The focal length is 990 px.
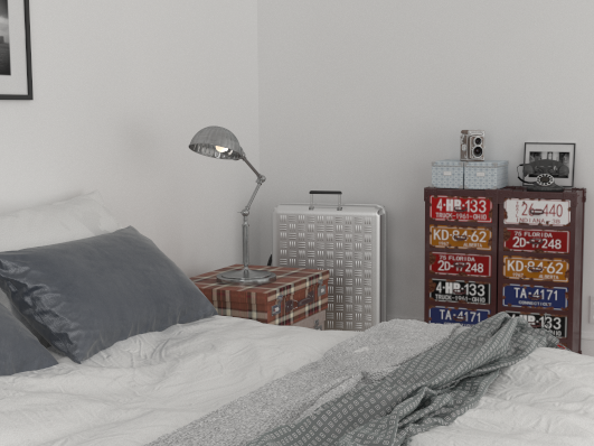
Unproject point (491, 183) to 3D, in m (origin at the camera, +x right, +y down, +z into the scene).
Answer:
(0.94, -0.19, 4.77)

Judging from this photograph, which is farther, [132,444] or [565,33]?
[565,33]

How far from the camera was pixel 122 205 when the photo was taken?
14.6 ft

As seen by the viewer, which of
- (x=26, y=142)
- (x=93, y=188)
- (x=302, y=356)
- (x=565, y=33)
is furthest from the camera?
(x=565, y=33)

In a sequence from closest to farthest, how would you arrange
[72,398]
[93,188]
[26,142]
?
[72,398] → [26,142] → [93,188]

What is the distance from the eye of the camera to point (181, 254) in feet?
16.1

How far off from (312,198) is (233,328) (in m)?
1.81

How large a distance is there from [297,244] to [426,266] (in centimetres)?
71

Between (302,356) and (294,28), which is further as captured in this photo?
(294,28)

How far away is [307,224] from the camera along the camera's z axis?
5.18 metres

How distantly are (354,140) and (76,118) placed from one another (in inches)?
67.2

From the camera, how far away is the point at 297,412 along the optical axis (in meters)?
2.52

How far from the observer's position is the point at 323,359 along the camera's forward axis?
9.82ft

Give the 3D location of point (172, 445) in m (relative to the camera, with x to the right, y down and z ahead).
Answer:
(-0.28, 0.51, 2.30)

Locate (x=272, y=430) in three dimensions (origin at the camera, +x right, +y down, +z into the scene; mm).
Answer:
(-54, 463, 2218)

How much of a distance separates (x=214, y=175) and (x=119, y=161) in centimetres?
82

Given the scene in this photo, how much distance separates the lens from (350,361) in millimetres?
2912

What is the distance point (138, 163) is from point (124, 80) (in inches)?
14.9

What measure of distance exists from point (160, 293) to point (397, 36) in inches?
90.1

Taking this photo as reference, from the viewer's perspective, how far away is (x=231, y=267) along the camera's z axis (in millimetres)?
4895

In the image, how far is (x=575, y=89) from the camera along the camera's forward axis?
481cm

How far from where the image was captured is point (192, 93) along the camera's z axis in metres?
4.95

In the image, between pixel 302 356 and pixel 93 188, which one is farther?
pixel 93 188
